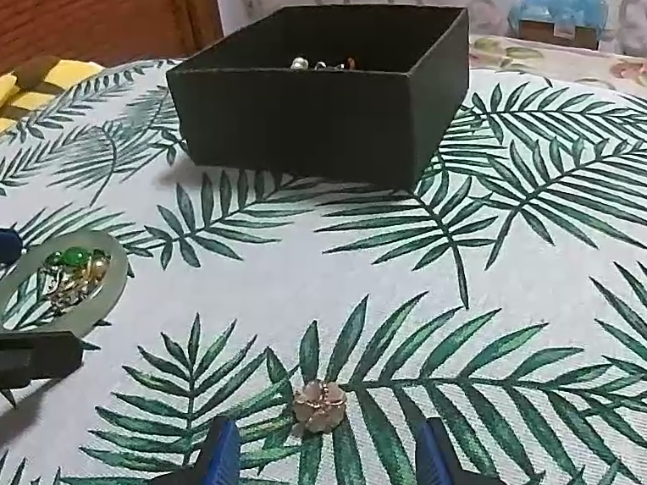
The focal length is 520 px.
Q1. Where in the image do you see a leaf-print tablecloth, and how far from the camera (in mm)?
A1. (627, 377), 146 mm

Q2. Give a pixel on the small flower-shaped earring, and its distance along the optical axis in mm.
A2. (320, 405), 146 mm

